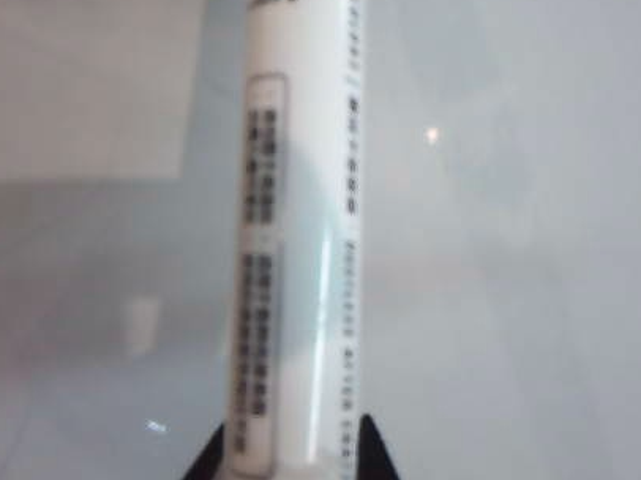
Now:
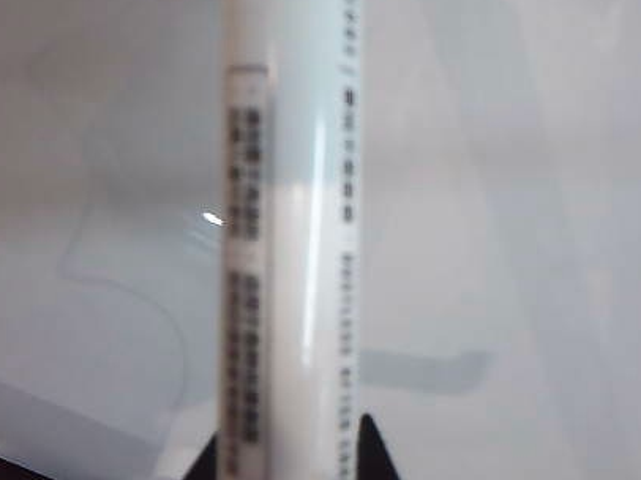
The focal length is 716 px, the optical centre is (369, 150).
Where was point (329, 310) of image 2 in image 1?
moved
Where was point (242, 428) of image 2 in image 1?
on the gripper
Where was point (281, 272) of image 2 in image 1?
moved
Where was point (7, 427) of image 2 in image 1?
out of view
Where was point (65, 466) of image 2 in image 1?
out of view
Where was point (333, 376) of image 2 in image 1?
moved
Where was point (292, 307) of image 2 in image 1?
moved
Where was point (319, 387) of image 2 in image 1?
moved
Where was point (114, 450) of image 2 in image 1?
out of view
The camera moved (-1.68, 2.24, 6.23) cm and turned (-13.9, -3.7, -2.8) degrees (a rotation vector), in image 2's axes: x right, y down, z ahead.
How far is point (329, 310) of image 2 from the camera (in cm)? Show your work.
In image 1: it moved, so can't triangulate
Depth ≈ 7.8 cm
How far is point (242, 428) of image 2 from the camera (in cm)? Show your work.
In image 1: it moves with the camera, so can't triangulate
Depth ≈ 7.7 cm
